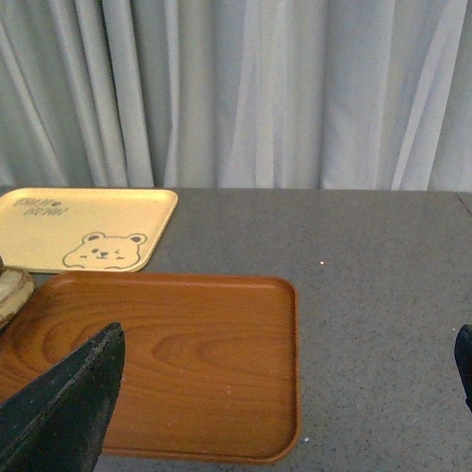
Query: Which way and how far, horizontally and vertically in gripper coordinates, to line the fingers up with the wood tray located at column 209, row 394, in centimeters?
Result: 5.2 cm to the left / 22.9 cm down
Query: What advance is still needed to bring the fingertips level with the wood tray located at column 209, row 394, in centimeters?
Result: Approximately 17.1 cm
